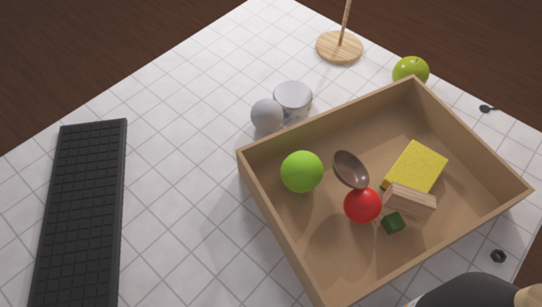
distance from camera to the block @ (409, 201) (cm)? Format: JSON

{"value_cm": 56.7}

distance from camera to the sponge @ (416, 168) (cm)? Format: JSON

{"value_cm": 63.6}

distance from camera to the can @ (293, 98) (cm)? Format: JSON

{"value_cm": 72.6}

